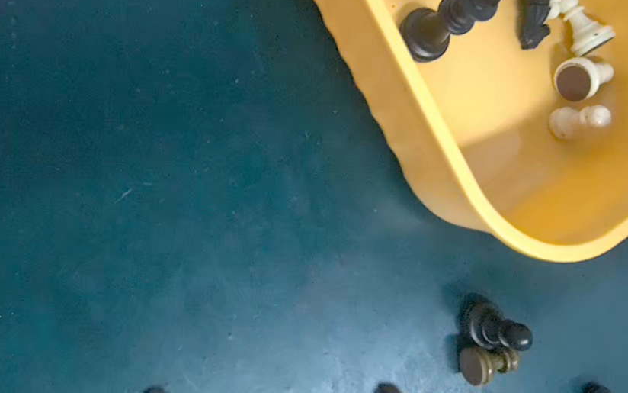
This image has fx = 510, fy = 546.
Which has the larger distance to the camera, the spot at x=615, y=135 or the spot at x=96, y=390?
the spot at x=615, y=135
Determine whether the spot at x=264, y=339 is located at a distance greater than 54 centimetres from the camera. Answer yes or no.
no
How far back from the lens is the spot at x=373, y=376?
24.8 centimetres
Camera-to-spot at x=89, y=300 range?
20.8 centimetres
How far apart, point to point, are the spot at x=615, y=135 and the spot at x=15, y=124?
28.4 centimetres
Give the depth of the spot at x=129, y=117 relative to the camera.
21.5 centimetres
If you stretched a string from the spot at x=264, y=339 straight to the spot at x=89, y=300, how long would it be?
7.6 centimetres
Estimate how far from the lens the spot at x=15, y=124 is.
20.0 centimetres
